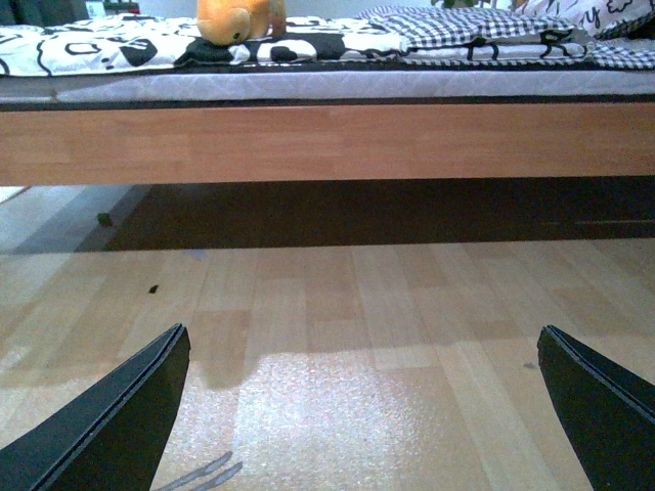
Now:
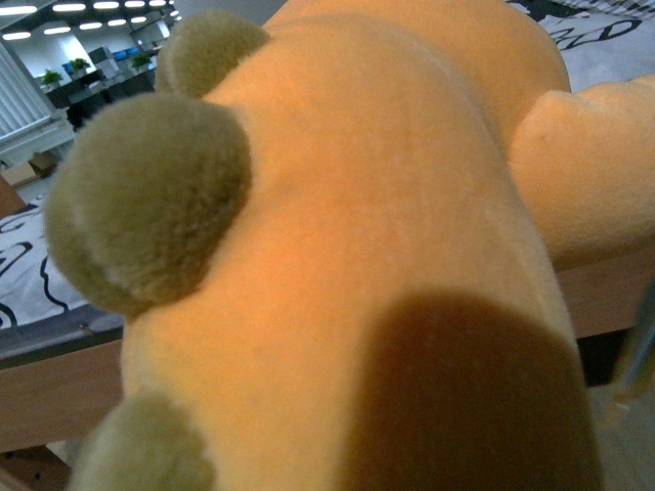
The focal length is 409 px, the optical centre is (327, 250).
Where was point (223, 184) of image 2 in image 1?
out of view
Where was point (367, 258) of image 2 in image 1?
out of view
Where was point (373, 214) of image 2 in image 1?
out of view
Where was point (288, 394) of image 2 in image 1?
out of view
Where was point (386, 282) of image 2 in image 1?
out of view
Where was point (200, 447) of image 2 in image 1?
out of view
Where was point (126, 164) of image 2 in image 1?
out of view
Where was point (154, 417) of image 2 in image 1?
out of view
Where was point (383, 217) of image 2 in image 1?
out of view
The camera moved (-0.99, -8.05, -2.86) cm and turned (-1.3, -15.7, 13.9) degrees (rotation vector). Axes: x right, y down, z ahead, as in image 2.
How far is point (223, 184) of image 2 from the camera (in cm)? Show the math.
In image 1: out of view, so can't triangulate
Estimated depth: about 6.2 cm
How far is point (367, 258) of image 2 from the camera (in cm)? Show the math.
In image 1: out of view, so can't triangulate
Estimated depth: about 6.2 cm
